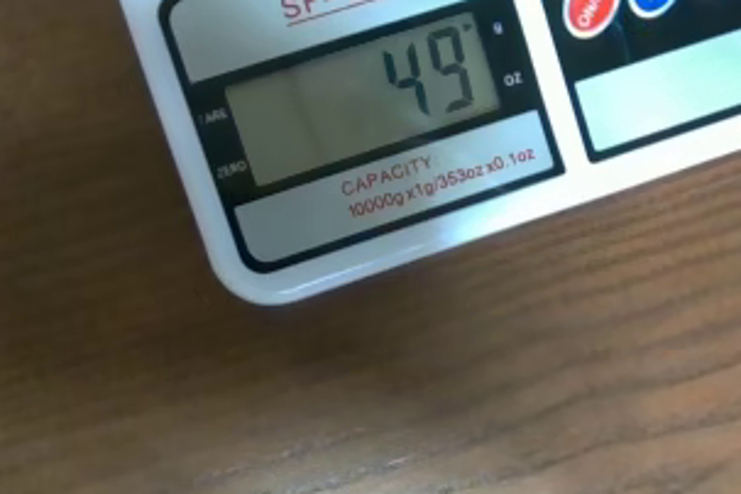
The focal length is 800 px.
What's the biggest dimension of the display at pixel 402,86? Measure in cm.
5.0 centimeters
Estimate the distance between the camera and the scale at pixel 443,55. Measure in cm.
15.4 centimeters
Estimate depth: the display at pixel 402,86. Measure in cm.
15.4 centimeters
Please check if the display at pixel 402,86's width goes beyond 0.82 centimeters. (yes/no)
yes
